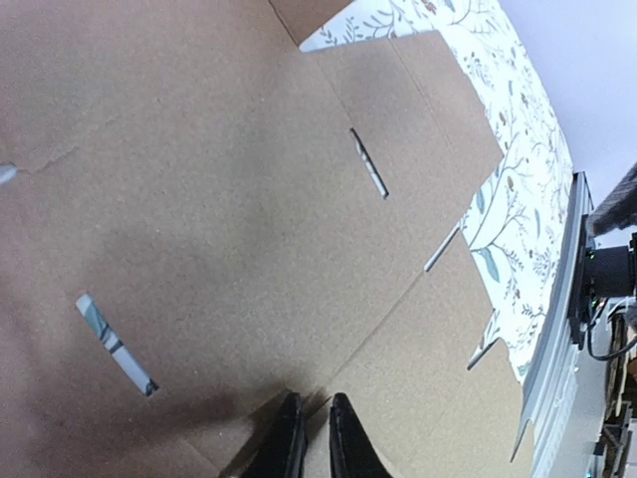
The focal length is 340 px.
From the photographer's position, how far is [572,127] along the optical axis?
40.4 cm

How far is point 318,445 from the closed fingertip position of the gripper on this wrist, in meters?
0.02

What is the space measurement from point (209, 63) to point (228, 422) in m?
0.11

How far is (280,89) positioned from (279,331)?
0.08 meters

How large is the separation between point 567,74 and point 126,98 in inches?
21.10

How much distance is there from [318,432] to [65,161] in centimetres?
10.9

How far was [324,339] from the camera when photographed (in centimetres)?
10.6

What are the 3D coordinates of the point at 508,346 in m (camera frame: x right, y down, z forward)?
(0.121, 0.071, 0.183)

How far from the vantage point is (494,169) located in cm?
20.1

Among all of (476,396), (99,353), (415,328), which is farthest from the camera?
(476,396)

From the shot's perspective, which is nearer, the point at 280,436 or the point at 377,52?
the point at 280,436

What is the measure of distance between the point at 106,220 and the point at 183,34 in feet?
0.21

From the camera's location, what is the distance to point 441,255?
150 millimetres

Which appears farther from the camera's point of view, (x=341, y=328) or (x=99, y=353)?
(x=341, y=328)

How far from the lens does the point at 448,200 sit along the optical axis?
16.1cm

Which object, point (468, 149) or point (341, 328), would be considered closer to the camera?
point (341, 328)

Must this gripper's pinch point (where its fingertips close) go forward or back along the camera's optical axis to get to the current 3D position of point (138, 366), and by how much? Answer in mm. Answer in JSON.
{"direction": "back", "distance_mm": 22}

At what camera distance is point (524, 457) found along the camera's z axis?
188 mm

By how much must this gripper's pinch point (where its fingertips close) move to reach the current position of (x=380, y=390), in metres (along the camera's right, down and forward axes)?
(0.024, 0.006, 0.023)

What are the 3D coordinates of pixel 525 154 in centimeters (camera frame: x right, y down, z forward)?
(18.0, -6.8, 24.9)

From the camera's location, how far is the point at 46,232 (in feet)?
0.20

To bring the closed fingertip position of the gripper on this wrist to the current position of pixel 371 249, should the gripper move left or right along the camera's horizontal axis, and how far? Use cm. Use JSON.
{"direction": "right", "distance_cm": 2.0}

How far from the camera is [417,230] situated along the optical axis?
142mm

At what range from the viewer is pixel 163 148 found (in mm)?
85

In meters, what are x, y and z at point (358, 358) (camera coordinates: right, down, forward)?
(0.015, 0.043, 0.112)

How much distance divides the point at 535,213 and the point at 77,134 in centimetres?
30.2

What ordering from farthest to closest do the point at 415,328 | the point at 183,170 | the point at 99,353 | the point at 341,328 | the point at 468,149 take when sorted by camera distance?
the point at 468,149 → the point at 415,328 → the point at 341,328 → the point at 183,170 → the point at 99,353
